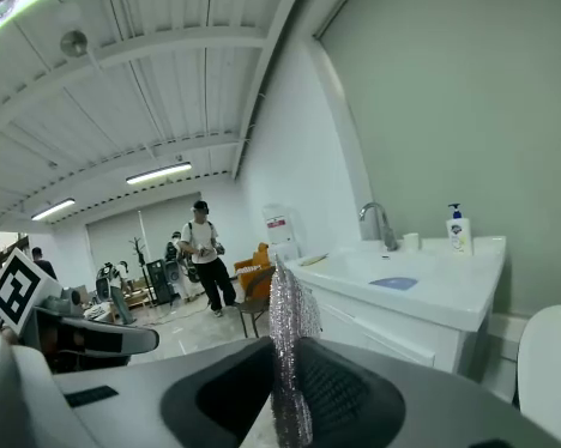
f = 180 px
From the viewpoint of this photo, pixel x=224, y=303 is 8.9 ft away.
Out of pixel x=404, y=140 and pixel x=152, y=143, the one further from the camera is pixel x=152, y=143.
Seen from the camera, pixel x=387, y=249 lies at a depth of 2.7 ft.
A string stretched from pixel x=224, y=303 to pixel x=387, y=249 would measure 8.8 ft.
Of pixel x=248, y=231 and pixel x=367, y=310, nearest the camera position is pixel x=367, y=310.
